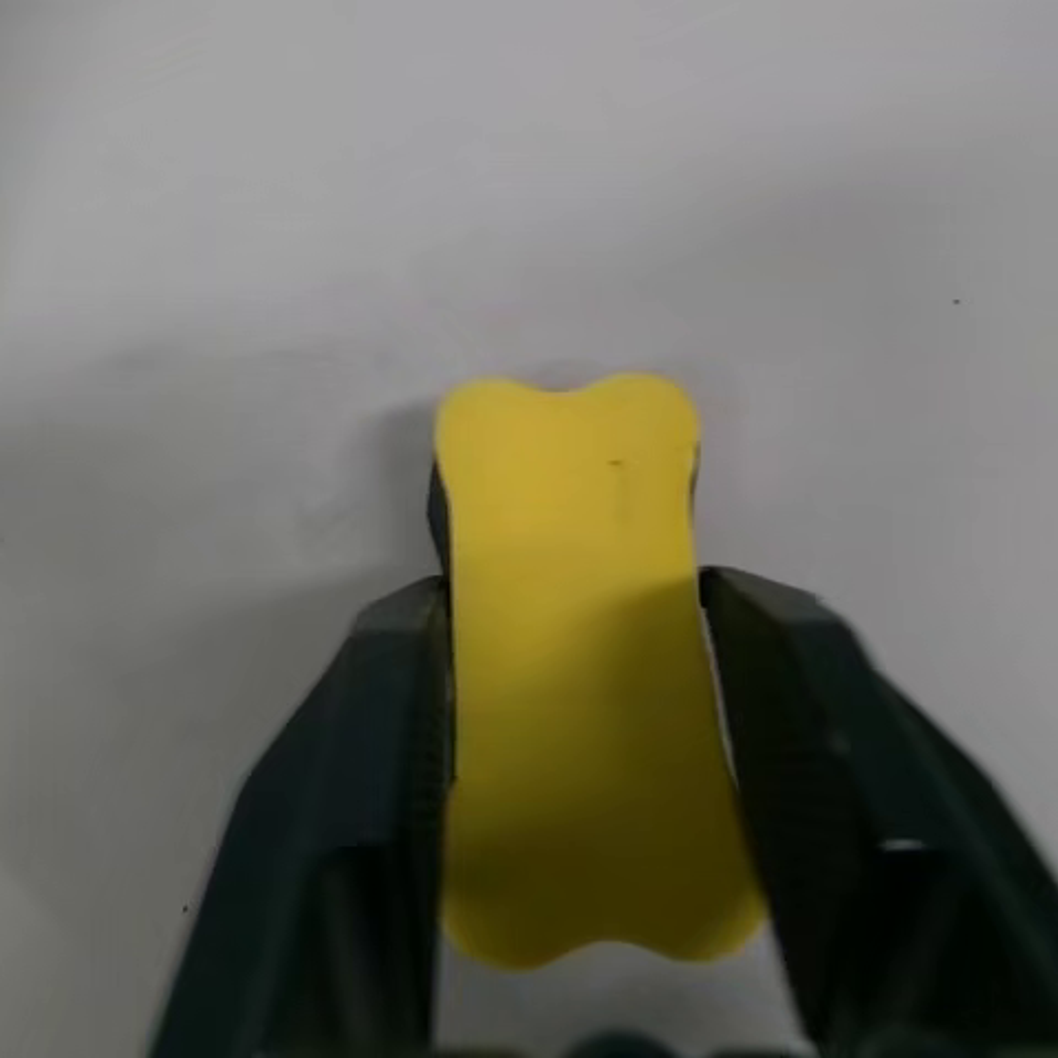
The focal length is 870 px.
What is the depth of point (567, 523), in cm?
9.6
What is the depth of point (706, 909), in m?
0.08
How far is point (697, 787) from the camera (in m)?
0.09
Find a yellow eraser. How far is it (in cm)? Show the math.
Pixel: (587, 664)
Edges: (577, 388), (603, 941)
Span in pixels = √((603 − 577)² + (941 − 388)²) = 554 px
Real span ≈ 6.0 cm
Depth = focal length × real span / span in pixels = 870 × 6.0 / 554 = 9.4 cm
